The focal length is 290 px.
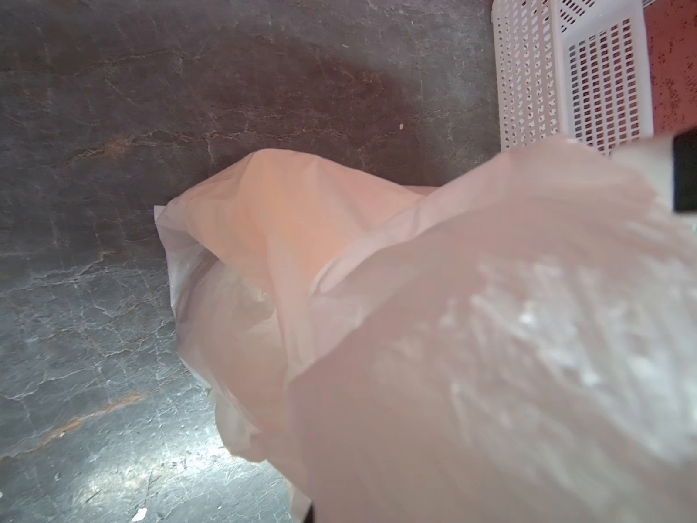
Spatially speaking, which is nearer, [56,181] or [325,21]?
[56,181]

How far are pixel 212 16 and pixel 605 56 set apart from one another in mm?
592

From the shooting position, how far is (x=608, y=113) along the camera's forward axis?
18.51 inches

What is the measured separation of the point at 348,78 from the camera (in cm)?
31.3

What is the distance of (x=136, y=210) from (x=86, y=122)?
63mm

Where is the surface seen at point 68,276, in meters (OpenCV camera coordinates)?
(-0.187, 0.009, 0.200)

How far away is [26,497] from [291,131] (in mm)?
306

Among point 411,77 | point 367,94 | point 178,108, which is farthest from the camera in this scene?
point 411,77

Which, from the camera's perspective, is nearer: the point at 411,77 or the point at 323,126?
the point at 323,126

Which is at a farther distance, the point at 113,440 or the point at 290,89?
the point at 290,89

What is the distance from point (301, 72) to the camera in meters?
0.287

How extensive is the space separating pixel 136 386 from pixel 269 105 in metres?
0.240

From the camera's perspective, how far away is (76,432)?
198mm

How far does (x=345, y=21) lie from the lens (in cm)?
31.4

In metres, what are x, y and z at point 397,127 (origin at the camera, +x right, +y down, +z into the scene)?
(0.057, -0.147, 0.341)

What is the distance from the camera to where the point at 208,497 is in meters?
0.231

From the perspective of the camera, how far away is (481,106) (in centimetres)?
41.7

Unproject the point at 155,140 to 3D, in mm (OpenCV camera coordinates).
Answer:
(-148, -87, 227)

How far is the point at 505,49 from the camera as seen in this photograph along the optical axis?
403 mm

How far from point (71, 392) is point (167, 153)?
169 millimetres

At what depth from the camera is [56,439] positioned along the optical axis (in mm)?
193

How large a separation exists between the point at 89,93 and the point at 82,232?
9.3cm

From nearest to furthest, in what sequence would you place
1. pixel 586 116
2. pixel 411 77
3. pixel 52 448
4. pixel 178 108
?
pixel 52 448 → pixel 178 108 → pixel 411 77 → pixel 586 116
